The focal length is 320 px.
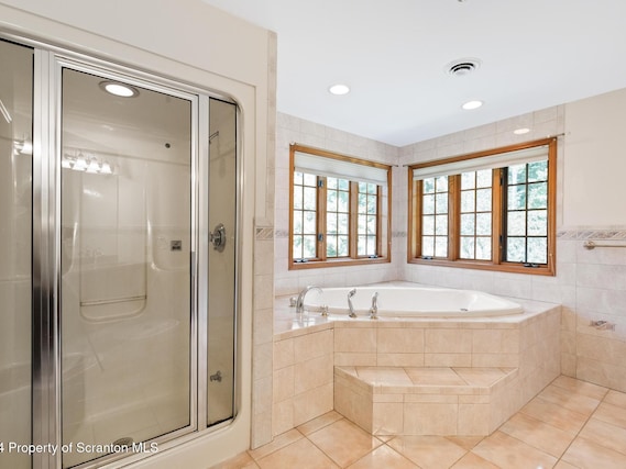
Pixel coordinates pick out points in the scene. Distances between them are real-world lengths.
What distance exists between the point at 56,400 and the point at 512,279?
343 cm

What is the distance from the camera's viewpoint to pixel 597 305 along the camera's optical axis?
2.51 metres

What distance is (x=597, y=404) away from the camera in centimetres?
222

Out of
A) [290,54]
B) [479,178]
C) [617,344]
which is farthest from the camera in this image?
[479,178]

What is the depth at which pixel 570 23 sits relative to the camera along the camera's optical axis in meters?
1.64

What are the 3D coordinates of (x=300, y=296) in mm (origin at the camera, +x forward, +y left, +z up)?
(2378, 87, -458)

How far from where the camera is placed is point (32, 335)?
1.29 metres

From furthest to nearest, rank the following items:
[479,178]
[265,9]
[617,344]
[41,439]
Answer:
[479,178] > [617,344] > [265,9] > [41,439]

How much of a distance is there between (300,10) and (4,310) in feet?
6.07

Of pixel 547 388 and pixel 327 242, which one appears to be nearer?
pixel 547 388

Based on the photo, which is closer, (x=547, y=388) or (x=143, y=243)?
(x=143, y=243)

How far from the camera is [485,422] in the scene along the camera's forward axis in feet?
6.10

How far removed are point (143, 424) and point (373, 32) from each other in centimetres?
242

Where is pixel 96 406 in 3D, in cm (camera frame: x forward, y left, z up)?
(154, 103, -82)

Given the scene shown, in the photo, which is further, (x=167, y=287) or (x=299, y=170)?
(x=299, y=170)

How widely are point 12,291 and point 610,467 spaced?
287 cm

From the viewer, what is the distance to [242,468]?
161cm

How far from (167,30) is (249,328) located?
59.1 inches

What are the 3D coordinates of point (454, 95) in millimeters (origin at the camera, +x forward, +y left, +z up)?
(2522, -1129, 1109)

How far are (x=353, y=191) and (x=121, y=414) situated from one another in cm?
287

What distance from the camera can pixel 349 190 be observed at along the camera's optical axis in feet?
12.0

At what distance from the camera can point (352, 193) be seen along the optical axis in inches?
144

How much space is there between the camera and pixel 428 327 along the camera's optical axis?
2139 mm
